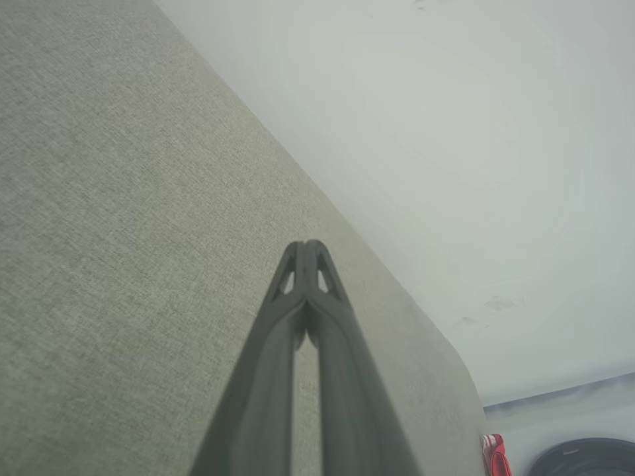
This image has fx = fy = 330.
<question>So how far is the garment at (495, 455) from the spot at pixel (471, 205) in inches? Digits only.</question>
<answer>18.0</answer>
<question>The spot at pixel (170, 276) from the white washing machine at (624, 430), distance in inches? Digits only.</question>
<answer>49.4</answer>
<question>what is distance of the spot at pixel (89, 129) to the camera
Measure in inches. Digits only.</question>
<answer>7.9</answer>
<question>the garment at (495, 455) further than 10 inches from cam
Answer yes or no.</question>
<answer>yes</answer>
<question>Depth check: which is nearer the camera, the white washing machine at (624, 430) or the spot at pixel (170, 276)?</question>
<answer>spot at pixel (170, 276)</answer>
<question>How far away does the spot at pixel (491, 396) sit from the point where this was shot in inches? Digits only.</question>
<answer>43.6</answer>
